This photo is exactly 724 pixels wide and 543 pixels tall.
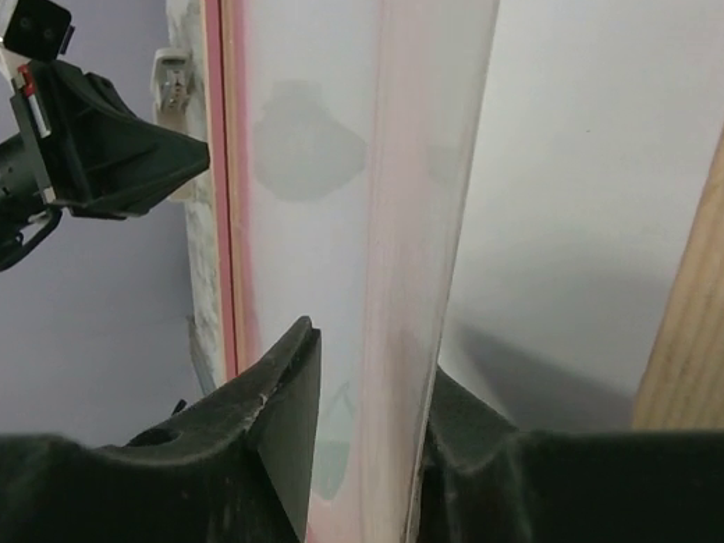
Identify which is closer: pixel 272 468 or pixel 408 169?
pixel 272 468

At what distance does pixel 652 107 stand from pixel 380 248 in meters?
0.105

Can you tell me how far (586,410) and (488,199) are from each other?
0.053 m

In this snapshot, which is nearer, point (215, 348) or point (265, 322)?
point (265, 322)

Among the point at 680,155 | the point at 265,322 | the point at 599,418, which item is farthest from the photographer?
the point at 265,322

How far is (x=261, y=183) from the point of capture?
32.2cm

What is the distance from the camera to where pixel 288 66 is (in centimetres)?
24.9

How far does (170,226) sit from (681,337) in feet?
2.292

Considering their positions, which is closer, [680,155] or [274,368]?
[680,155]

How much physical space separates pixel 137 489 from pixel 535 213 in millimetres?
96

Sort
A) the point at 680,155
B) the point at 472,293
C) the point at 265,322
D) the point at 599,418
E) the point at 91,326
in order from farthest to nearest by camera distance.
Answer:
the point at 91,326 > the point at 265,322 > the point at 472,293 > the point at 599,418 > the point at 680,155

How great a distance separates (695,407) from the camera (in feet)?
0.297

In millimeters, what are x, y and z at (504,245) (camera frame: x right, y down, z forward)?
(34, -6, 128)

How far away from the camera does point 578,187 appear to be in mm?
105

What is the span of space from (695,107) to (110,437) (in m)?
0.871

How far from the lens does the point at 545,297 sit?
11.8 centimetres

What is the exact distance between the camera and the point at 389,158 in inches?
6.70

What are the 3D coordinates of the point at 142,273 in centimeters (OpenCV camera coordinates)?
(-28.9, 0.3, 72.6)

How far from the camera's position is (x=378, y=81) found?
0.172m

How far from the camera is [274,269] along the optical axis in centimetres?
32.0

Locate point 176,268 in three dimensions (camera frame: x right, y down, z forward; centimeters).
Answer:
(-25.0, -0.5, 74.1)

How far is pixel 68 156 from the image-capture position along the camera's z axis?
35.2 cm

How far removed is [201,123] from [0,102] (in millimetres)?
274
